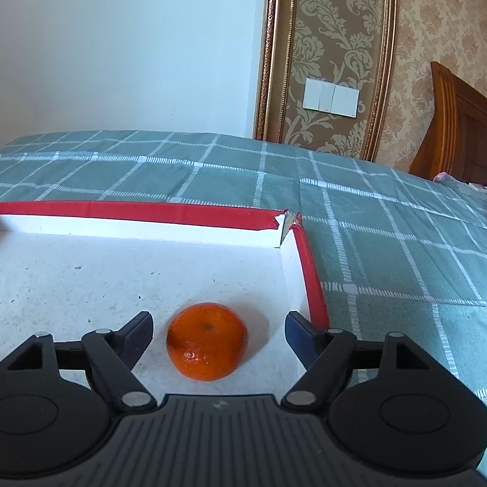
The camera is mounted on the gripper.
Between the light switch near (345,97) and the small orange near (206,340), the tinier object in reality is the small orange.
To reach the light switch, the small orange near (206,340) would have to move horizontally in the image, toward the right.
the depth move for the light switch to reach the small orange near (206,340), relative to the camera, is closer
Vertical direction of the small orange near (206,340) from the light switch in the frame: down
